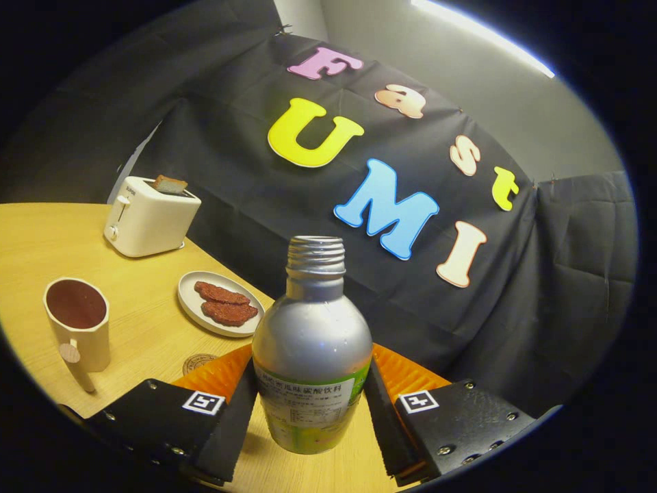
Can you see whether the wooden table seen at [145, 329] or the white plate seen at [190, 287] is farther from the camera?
the white plate
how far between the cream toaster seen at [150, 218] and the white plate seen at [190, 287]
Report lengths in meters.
~0.181 m
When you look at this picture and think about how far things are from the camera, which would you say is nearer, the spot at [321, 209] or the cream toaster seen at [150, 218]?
the cream toaster seen at [150, 218]
